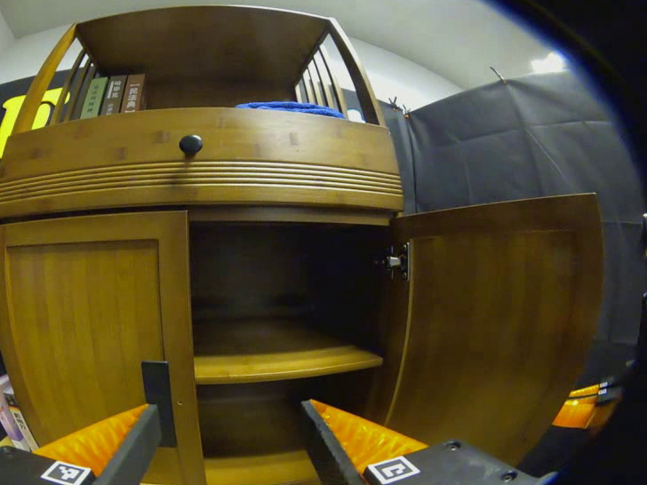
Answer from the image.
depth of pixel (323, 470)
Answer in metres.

0.09 m

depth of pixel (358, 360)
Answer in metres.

0.38 m

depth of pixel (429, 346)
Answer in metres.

0.31 m

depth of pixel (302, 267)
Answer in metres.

0.77 m

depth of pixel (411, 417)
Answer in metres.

0.31 m

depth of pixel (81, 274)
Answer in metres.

0.24 m

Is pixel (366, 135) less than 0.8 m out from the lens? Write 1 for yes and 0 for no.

1

